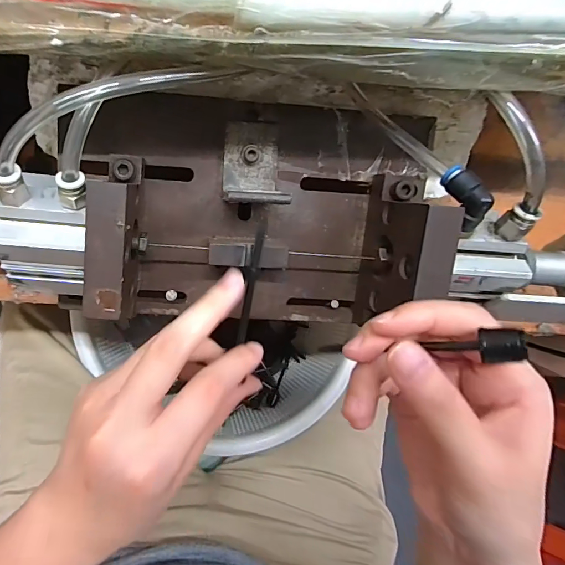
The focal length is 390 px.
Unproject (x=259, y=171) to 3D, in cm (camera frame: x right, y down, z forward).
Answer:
(-1.8, -7.4, 25.5)

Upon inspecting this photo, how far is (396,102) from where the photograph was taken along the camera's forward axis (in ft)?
0.941

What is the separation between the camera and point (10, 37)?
0.478 feet

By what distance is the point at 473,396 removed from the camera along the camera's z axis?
0.666 feet

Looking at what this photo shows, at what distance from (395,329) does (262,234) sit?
119mm

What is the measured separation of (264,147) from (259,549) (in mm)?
378

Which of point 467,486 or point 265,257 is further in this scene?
point 265,257

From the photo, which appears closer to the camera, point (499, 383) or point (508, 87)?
point (499, 383)

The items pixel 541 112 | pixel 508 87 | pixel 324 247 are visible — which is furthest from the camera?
pixel 541 112

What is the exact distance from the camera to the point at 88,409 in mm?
167

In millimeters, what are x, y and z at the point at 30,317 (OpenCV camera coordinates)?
(-295, 40, 413)

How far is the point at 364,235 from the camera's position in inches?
11.30

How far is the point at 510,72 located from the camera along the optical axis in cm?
20.9

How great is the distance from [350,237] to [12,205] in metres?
0.213

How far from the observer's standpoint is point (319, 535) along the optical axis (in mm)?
420

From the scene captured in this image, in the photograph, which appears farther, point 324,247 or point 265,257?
point 324,247

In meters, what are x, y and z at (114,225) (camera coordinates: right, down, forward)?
(-0.085, -0.029, 0.182)

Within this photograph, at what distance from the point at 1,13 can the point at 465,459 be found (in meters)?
0.263

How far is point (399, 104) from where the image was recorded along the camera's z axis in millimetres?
288

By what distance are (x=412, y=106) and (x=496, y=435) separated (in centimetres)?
21.4

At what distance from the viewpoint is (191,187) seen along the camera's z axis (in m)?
0.252

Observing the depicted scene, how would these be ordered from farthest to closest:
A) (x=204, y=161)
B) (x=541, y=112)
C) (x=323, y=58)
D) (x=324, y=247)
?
(x=541, y=112) → (x=324, y=247) → (x=204, y=161) → (x=323, y=58)

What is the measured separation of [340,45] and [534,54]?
0.091 metres
